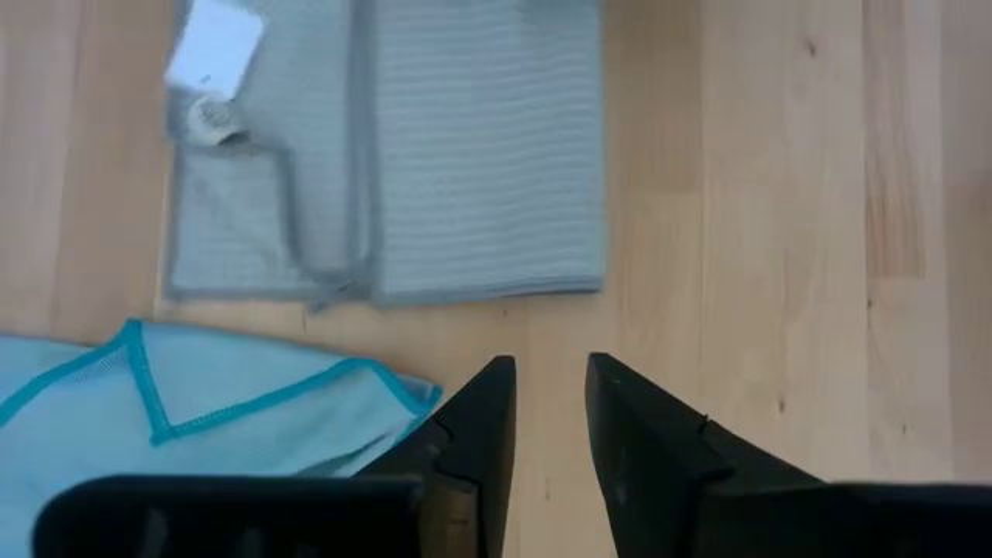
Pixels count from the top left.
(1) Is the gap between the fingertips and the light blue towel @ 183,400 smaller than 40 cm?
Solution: Yes.
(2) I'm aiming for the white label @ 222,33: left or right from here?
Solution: Left.
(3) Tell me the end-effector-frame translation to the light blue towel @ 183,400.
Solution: Left: 157 mm, then down: 74 mm, then forward: 101 mm.
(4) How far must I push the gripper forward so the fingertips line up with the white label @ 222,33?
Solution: About 185 mm.
